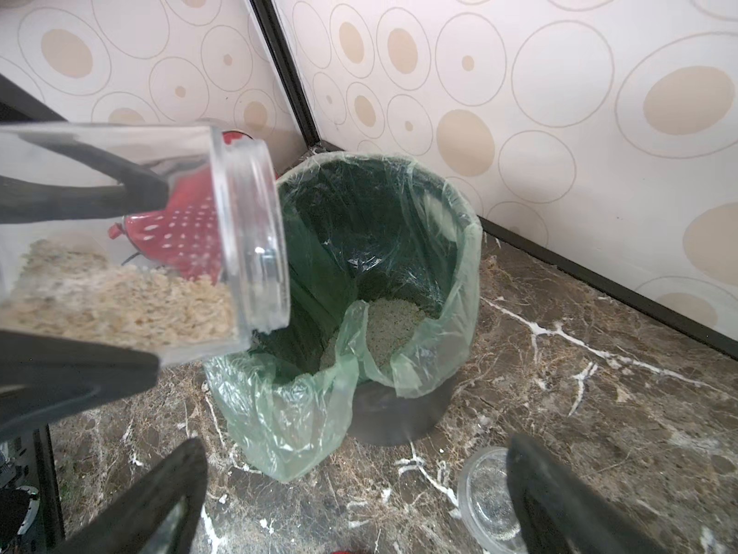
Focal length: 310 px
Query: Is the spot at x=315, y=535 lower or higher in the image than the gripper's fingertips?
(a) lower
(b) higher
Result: a
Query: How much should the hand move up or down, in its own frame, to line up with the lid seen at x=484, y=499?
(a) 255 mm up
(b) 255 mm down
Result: b
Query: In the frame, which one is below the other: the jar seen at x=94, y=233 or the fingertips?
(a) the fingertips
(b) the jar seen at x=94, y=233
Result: a
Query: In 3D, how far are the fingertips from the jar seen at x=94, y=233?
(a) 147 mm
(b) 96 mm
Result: b
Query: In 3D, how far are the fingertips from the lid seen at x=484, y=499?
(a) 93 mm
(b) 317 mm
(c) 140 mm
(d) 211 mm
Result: b
